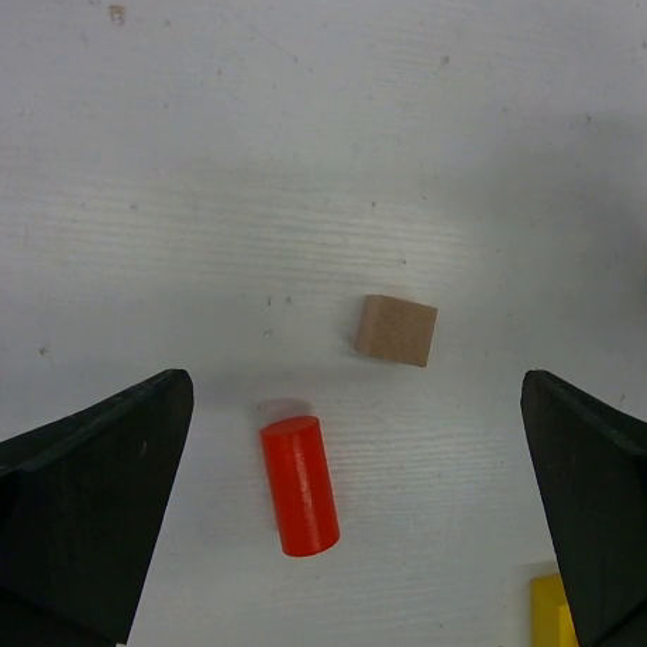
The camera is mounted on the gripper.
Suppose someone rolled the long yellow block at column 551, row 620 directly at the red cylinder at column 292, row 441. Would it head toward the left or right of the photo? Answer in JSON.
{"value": "left"}

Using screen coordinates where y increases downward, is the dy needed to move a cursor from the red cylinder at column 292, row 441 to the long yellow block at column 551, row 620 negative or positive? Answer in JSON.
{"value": "positive"}

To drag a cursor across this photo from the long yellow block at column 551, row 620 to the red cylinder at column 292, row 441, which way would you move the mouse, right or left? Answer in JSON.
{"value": "left"}

